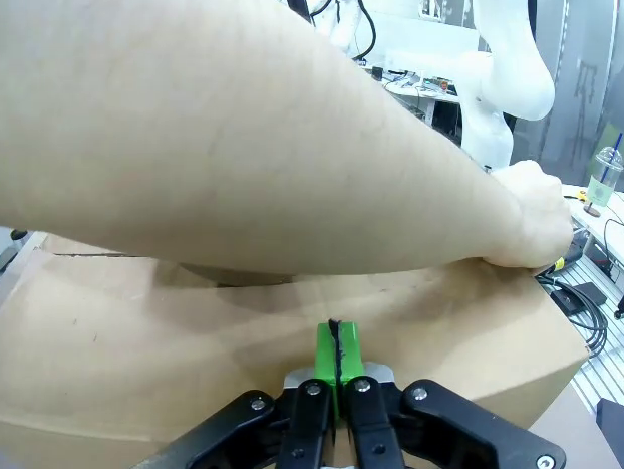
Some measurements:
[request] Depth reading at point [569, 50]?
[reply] 2.042 m
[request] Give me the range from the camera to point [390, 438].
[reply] 0.080 m
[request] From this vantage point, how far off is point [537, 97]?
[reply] 0.534 m
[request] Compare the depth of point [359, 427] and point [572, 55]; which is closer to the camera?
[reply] point [359, 427]
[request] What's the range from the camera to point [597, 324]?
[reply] 0.496 m
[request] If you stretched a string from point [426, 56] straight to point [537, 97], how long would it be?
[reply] 2.295 m
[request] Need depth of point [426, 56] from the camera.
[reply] 2.479 m
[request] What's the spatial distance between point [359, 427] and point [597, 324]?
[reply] 0.657 m
